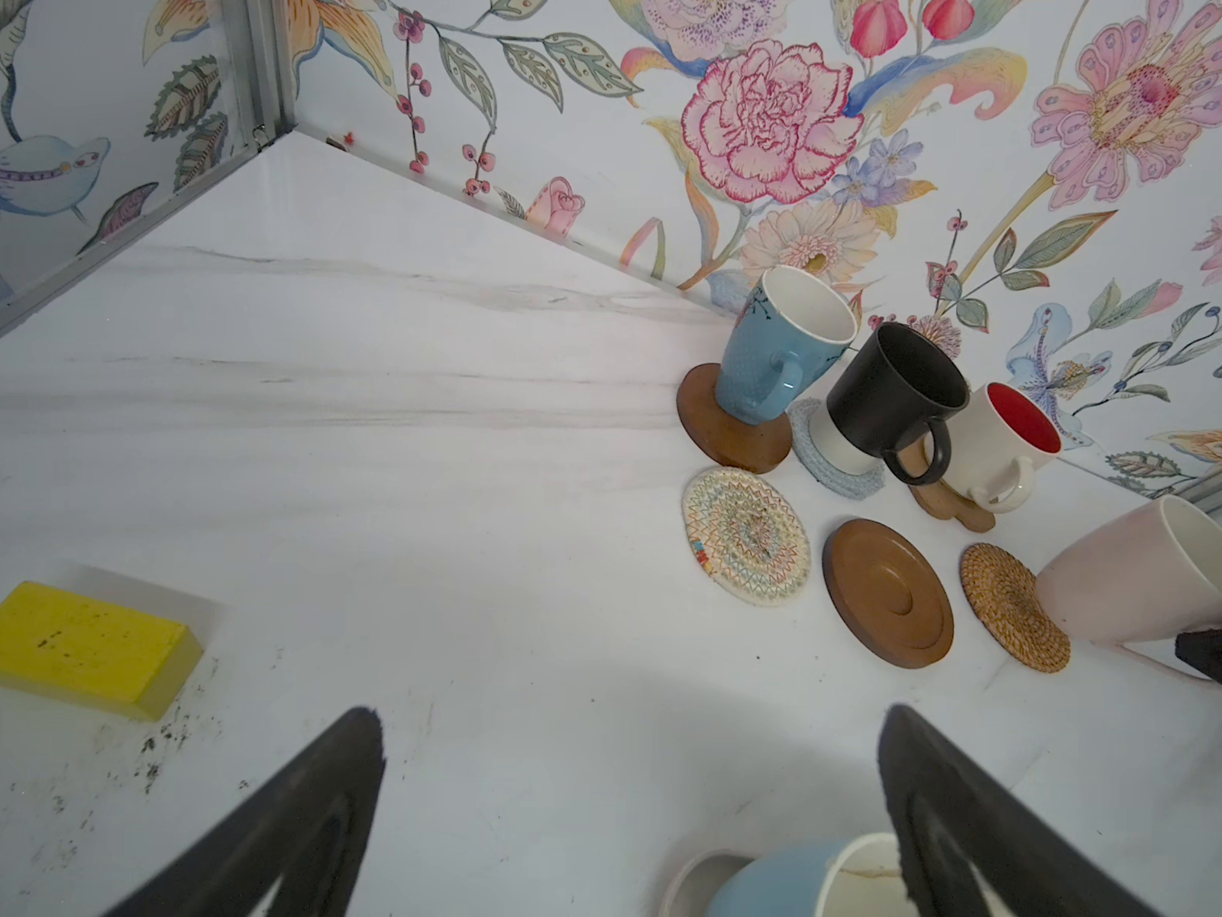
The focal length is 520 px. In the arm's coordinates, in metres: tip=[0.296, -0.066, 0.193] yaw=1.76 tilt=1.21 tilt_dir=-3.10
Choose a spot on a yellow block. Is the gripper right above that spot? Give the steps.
Yellow block: at (76, 645)
Spot straight below the gripper: (481, 847)
Gap right in the picture ≈ -0.165 m
Gap up in the picture ≈ 0.050 m
Picture right, in the arm's axes = (cos(yaw), sin(yaw)) = (cos(1.76), sin(1.76)) = (-0.188, 0.982)
Picture up, in the arm's axes = (-sin(yaw), cos(yaw)) = (-0.982, -0.188)
Move = gap right × picture right + gap up × picture up = -0.165 × (-0.188, 0.982) + 0.050 × (-0.982, -0.188) = (-0.018, -0.171) m
Target = tip + move = (0.296, -0.066) + (-0.018, -0.171) = (0.278, -0.237) m
Length of the move = √((-0.018)² + (-0.171)²) = 0.172 m
Lined up (within 0.02 m)? 0.172 ≥ 0.02, so no
